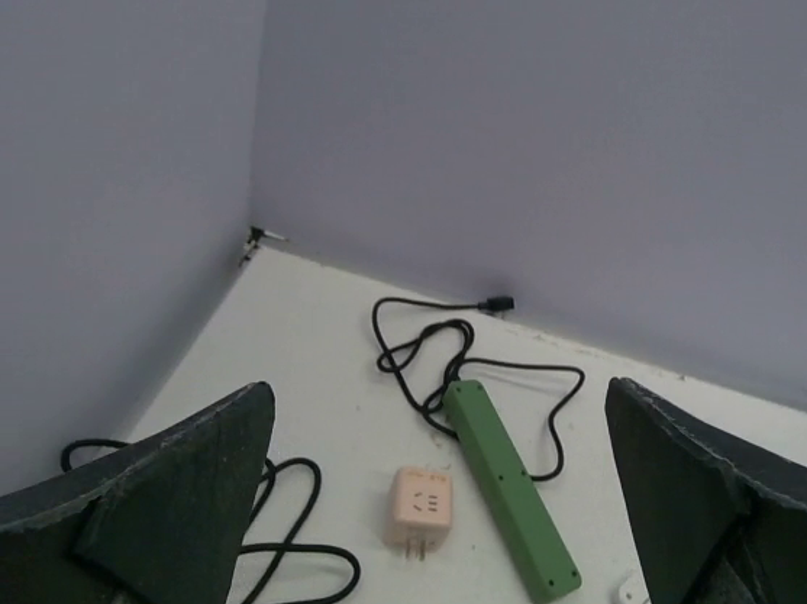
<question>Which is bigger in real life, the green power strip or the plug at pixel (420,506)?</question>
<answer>green power strip</answer>
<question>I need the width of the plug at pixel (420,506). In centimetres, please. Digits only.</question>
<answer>5.5</answer>
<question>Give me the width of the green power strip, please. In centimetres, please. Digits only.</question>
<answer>5.1</answer>
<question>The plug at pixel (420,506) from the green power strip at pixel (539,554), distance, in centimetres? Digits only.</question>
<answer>12.9</answer>
